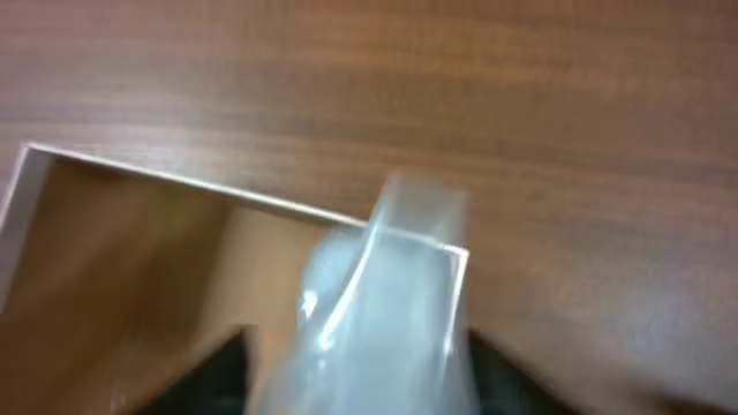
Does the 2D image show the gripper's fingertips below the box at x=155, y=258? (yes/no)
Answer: yes
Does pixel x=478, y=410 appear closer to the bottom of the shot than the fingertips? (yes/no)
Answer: yes
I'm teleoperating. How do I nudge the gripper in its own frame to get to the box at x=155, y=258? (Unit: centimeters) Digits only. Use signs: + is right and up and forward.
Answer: (-13.5, -5.8, 12.9)
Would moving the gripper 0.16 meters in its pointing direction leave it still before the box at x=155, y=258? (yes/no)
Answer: no
